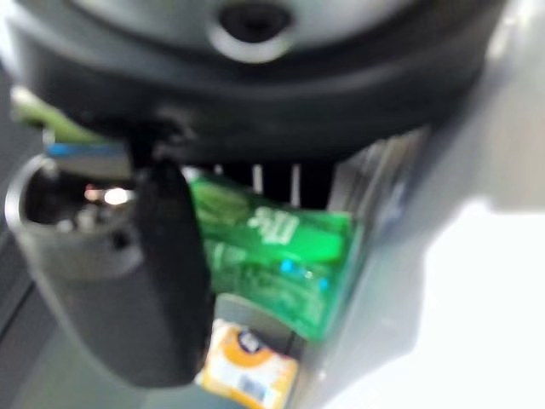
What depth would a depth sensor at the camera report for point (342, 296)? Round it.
8 centimeters
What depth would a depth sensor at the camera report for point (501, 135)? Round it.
4 centimeters
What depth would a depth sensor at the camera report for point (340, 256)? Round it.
8 centimeters
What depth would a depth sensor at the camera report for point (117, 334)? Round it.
7 centimeters
